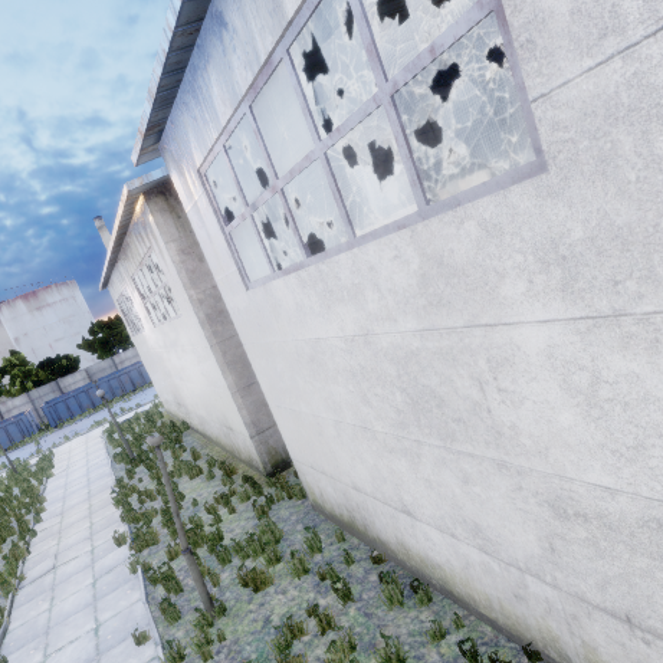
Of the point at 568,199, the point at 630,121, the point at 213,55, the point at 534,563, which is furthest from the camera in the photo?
the point at 213,55

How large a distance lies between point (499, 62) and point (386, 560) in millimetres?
12412

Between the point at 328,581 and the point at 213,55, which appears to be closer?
the point at 213,55

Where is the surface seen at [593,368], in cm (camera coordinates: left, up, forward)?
(-173, -27, 328)

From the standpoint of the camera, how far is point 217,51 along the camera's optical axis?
5550mm

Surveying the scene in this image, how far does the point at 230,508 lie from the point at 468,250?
9.41 metres

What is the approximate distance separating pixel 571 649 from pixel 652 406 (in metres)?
3.11

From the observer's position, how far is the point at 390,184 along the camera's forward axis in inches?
433

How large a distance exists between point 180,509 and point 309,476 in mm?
5297

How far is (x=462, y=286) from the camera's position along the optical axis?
393 centimetres

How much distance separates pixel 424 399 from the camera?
4.94 meters

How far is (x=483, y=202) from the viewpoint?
347cm

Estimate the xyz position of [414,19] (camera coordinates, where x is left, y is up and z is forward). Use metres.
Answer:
(-1.58, 6.17, 9.87)

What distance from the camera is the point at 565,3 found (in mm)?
2633

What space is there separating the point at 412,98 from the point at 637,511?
33.5 feet

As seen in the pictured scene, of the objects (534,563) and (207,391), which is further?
(207,391)

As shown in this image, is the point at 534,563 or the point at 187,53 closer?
the point at 534,563

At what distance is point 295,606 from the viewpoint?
709 cm

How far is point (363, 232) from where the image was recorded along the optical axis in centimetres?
1057

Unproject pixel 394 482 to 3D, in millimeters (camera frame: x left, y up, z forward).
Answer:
(-831, -2065, 6231)

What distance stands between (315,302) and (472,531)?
129 inches

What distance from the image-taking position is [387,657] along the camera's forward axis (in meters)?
5.50

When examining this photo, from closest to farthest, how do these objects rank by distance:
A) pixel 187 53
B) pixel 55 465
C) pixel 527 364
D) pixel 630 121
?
1. pixel 630 121
2. pixel 527 364
3. pixel 187 53
4. pixel 55 465
